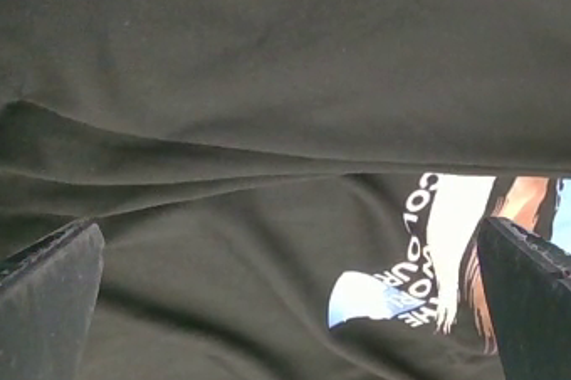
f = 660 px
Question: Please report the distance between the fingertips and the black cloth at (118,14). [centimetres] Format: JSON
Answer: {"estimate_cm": 7.6}

